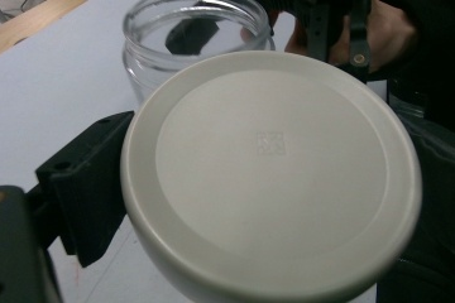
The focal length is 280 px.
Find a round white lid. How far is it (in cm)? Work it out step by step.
Position in the image: (269, 171)
Endpoints: (121, 176), (420, 176)
Size in the image = 420 - 121 = 299 px
Physical size ≈ 7.9 cm
Depth = focal length · physical size / size in the image = 280 · 7.9 / 299 = 7.4 cm
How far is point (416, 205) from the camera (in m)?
0.069
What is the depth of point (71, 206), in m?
0.064
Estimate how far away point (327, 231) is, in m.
0.066
